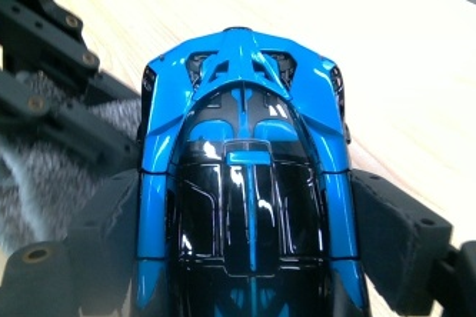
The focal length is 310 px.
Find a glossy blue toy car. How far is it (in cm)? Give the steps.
Position in the image: (250, 274)
Endpoints: (142, 184), (349, 184)
Span in the image = 349 - 142 = 207 px
Real span ≈ 5.4 cm
Depth = focal length · real span / span in the image = 310 · 5.4 / 207 = 8.1 cm
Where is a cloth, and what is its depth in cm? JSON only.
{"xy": [40, 184], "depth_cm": 11.5}
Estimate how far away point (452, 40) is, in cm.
29.2
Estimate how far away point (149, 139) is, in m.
0.09
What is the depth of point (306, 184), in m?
0.08
